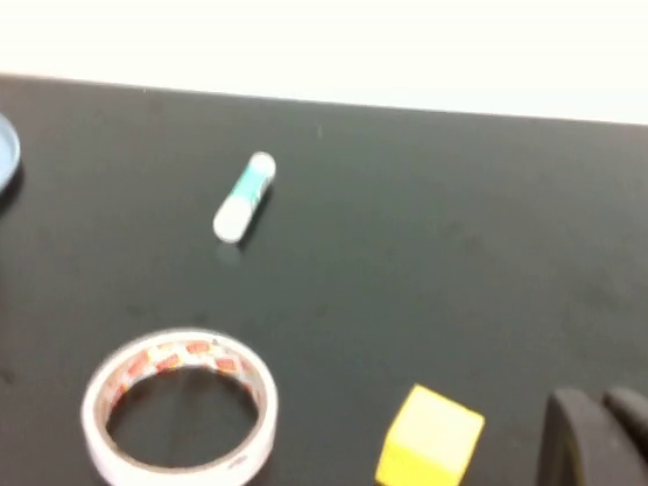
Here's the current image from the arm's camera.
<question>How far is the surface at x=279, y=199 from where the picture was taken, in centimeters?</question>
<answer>52.5</answer>
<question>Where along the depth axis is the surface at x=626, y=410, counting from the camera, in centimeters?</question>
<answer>10.5</answer>
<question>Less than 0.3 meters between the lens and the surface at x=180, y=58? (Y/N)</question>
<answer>N</answer>
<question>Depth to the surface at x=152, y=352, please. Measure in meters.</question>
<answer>0.378</answer>
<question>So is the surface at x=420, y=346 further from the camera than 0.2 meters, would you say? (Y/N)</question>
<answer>Y</answer>
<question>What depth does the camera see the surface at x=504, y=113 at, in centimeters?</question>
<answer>68.8</answer>
